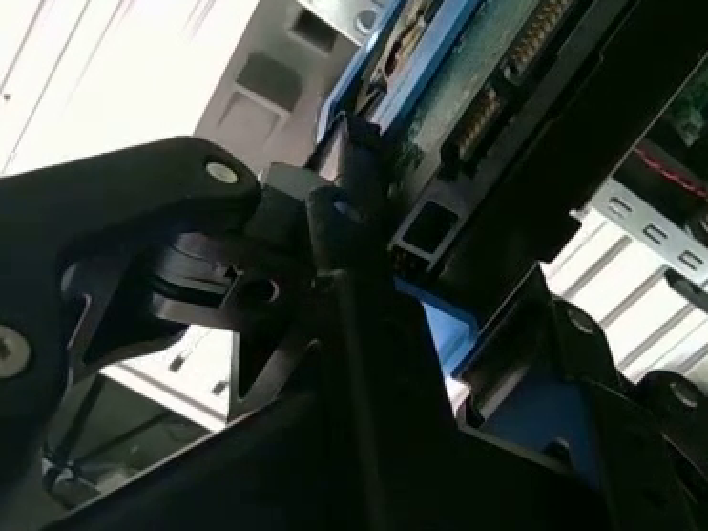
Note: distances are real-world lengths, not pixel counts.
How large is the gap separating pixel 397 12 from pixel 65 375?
0.500 feet

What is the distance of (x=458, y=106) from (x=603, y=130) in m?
0.024

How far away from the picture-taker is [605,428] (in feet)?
0.311

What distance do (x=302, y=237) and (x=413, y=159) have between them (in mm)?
31

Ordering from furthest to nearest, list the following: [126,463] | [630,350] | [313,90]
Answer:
1. [126,463]
2. [630,350]
3. [313,90]

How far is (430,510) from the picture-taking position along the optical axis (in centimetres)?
7.0

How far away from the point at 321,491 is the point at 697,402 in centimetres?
7.3

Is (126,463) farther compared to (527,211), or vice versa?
(126,463)

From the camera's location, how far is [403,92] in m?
0.152

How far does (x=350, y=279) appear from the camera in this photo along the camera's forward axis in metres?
0.097

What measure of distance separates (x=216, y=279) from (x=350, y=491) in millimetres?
46

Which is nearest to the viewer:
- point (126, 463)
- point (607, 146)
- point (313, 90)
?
point (607, 146)

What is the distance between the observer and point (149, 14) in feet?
1.514

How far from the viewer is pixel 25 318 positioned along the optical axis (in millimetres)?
73

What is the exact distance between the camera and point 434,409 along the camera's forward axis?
82 mm

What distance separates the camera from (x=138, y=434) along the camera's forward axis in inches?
68.16

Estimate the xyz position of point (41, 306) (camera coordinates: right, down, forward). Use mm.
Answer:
(-31, 4, 75)

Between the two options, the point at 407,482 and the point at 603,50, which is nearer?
the point at 407,482

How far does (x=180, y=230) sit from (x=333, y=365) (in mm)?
29

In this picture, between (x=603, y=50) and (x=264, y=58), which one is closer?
(x=603, y=50)

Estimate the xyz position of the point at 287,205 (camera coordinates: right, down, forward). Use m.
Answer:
(-0.010, -0.009, 0.119)

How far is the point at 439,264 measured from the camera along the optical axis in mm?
131

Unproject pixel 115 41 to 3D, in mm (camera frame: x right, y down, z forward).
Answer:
(-149, -140, 472)
